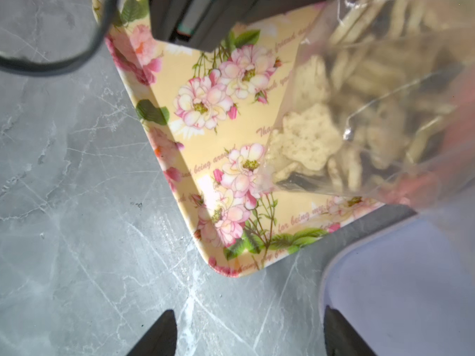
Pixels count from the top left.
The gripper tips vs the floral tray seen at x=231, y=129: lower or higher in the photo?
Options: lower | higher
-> lower
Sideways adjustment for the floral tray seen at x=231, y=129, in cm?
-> 1.4 cm to the left
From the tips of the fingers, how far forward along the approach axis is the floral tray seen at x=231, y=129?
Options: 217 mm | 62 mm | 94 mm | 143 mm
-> 94 mm
